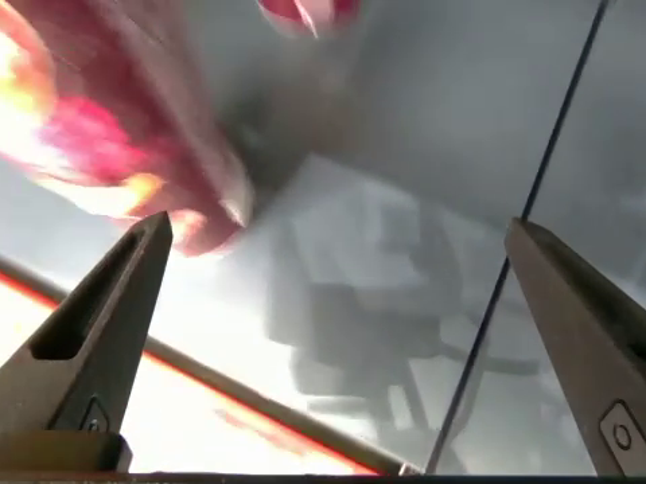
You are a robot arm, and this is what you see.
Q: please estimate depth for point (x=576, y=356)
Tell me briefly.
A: It's about 0.094 meters away.
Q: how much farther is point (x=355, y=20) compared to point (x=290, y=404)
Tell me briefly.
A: The gap is 0.066 meters.
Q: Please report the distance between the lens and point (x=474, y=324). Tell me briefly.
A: That's 0.226 meters.
